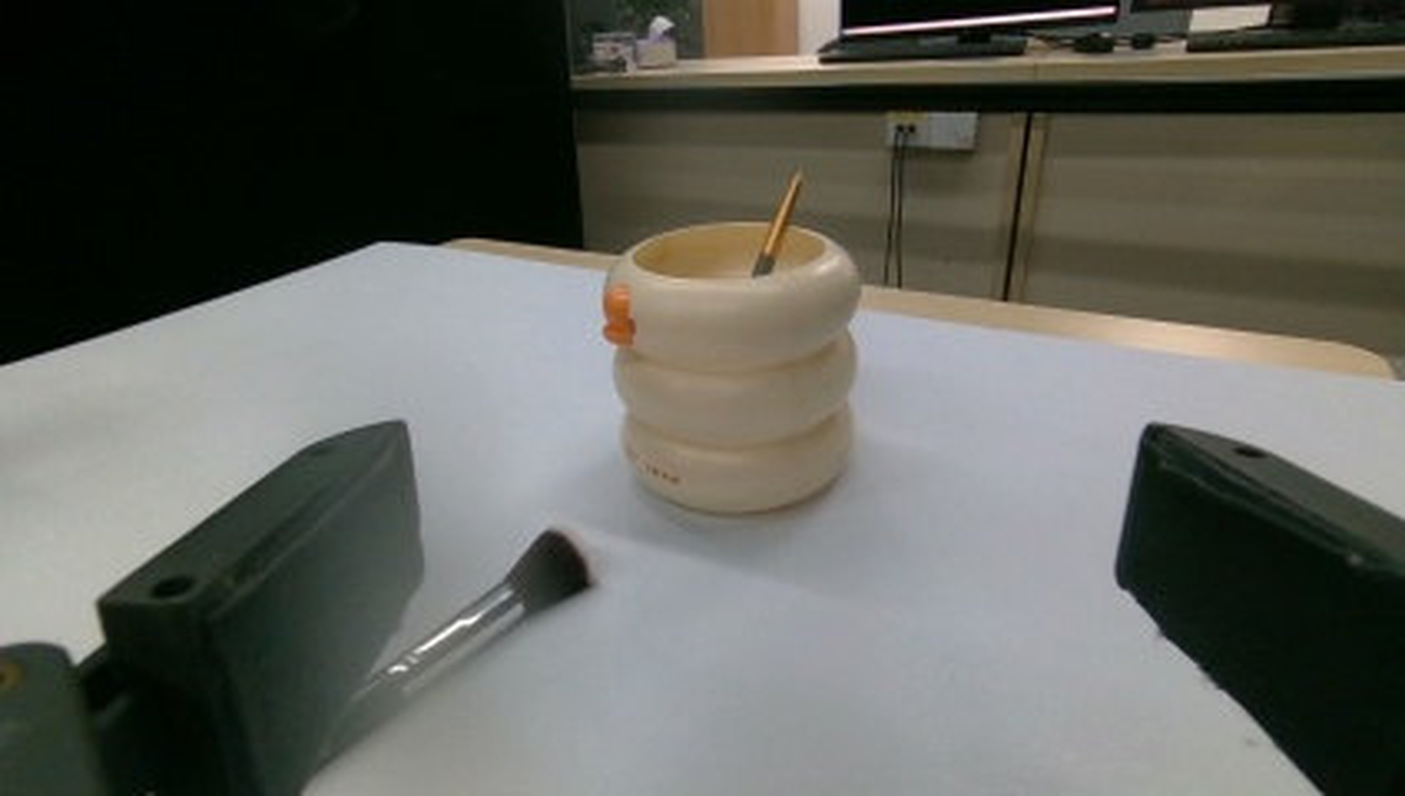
Input: Width of the cup @ (733,356) please. Tell me briefly.
Output: Around 9.5 centimetres, I'd say.
Input: How far into the scene is the cup @ (733,356), counting from the camera? Tell me briefly.
Output: 25.5 centimetres or so.
